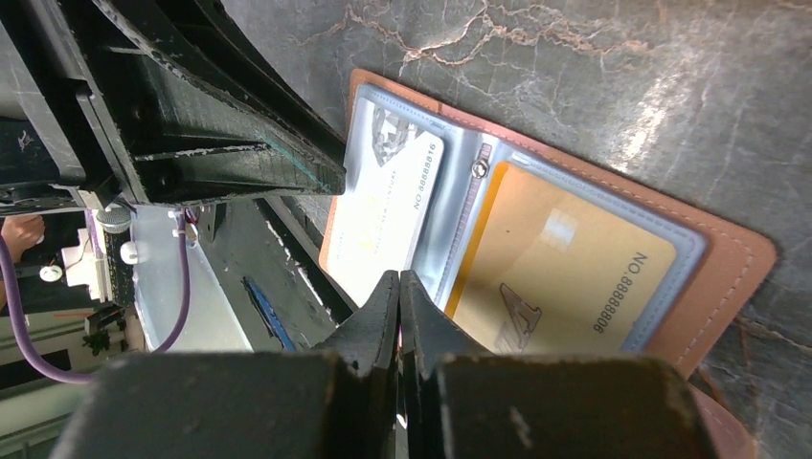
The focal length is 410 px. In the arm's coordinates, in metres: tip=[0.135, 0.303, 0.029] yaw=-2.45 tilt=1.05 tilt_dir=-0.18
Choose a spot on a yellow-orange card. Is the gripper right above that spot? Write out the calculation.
Yellow-orange card: at (565, 267)
Where the gripper would land: (440, 268)
Error right in the picture ≈ 0.054 m
Error up in the picture ≈ 0.012 m
Picture right, in the arm's axes = (cos(yaw), sin(yaw)) = (cos(-2.45), sin(-2.45)) = (-0.770, -0.638)
Picture up, in the arm's axes = (-sin(yaw), cos(yaw)) = (0.638, -0.770)
Move = error right × picture right + error up × picture up = 0.054 × (-0.770, -0.638) + 0.012 × (0.638, -0.770) = (-0.034, -0.044) m
New position = tip + move = (0.135, 0.303) + (-0.034, -0.044) = (0.101, 0.259) m
Distance to move = √((-0.034)² + (-0.044)²) = 0.056 m
Lined up (within 0.02 m)? 0.056 ≥ 0.02, so no
